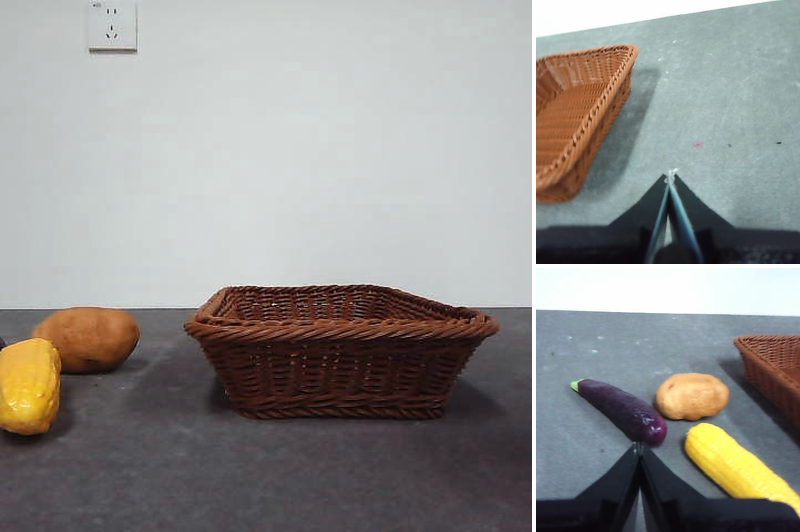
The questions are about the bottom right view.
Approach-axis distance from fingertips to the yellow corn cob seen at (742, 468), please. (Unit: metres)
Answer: Something like 0.074 m.
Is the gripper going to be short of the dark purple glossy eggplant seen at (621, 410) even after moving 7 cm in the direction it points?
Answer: Yep
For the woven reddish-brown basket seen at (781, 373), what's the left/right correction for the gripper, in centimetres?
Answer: 18.9 cm to the right or so.
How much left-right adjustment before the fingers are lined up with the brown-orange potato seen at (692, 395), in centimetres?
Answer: That's 6.6 cm to the right.
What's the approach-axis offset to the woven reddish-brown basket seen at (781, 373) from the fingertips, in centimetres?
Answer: Around 21.0 cm to go.
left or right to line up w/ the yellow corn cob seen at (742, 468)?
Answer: I'd say right.
